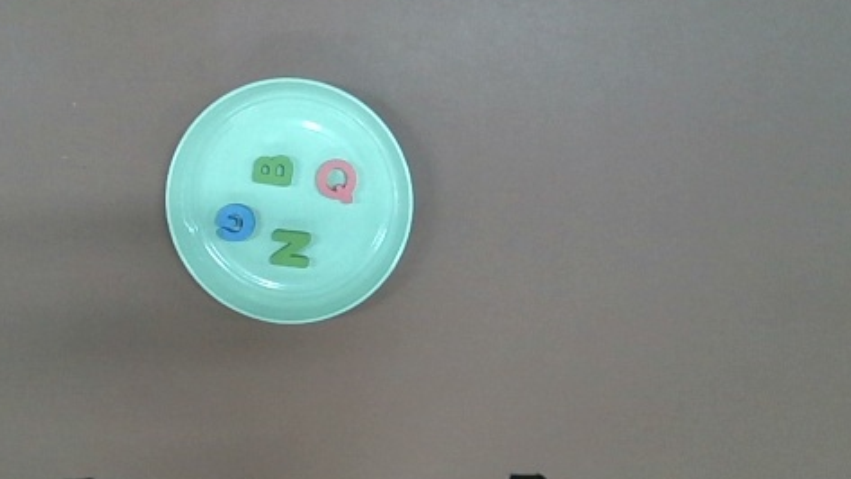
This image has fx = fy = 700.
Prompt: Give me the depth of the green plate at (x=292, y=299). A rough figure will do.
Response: 0.58 metres

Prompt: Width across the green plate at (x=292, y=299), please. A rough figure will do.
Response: 0.20 metres

